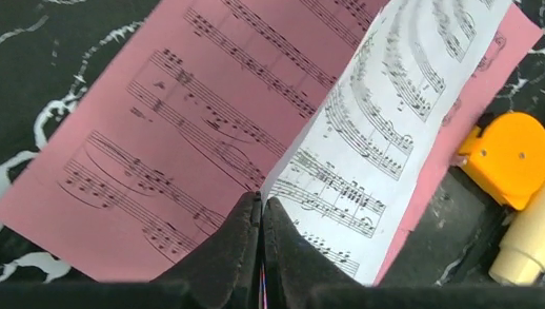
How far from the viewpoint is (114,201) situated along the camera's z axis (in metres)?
0.25

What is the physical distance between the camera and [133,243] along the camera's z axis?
0.25 m

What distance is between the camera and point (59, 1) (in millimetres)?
244

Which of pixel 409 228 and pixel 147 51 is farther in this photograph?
pixel 409 228

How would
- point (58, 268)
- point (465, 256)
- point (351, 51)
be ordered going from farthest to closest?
point (465, 256) > point (351, 51) > point (58, 268)

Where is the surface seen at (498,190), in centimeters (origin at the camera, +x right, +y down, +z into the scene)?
(15.0, 2.4, 30.2)

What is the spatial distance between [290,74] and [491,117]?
0.470ft

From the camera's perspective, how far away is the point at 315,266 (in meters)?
0.09

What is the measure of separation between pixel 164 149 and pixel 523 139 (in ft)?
0.76

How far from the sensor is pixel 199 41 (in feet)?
0.87

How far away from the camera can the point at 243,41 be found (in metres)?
0.27

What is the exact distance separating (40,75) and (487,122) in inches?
10.94

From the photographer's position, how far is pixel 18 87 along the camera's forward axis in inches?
9.36

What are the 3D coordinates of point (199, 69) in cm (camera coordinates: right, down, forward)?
(-4.3, -5.0, 26.4)

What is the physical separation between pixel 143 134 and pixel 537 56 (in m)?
0.28

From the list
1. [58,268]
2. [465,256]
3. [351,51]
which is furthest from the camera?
[465,256]

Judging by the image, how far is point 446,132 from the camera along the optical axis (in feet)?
1.01

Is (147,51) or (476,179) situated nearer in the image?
(147,51)

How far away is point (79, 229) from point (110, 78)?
0.275ft

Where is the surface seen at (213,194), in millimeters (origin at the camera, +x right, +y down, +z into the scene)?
(-35, 23, 264)

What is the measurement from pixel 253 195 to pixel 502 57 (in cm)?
25.7

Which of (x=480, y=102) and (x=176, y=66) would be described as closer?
(x=176, y=66)

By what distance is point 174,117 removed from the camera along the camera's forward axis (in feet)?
0.85
